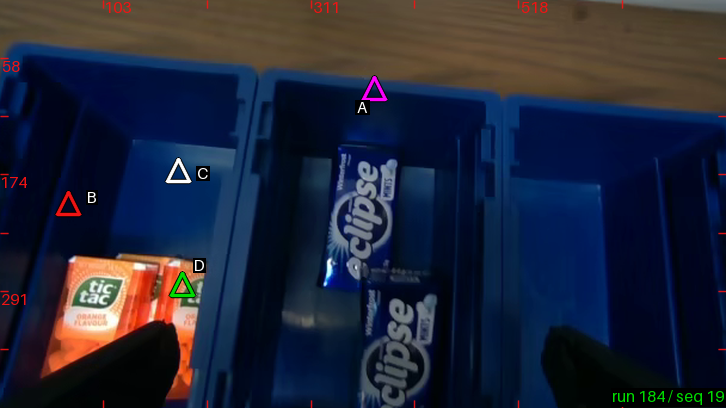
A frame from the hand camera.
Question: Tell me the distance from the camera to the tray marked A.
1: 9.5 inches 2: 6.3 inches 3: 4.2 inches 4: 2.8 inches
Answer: 2

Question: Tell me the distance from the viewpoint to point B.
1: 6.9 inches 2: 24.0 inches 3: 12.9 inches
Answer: 1

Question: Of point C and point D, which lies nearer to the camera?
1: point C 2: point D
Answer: 2

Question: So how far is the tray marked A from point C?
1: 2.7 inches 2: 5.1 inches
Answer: 2

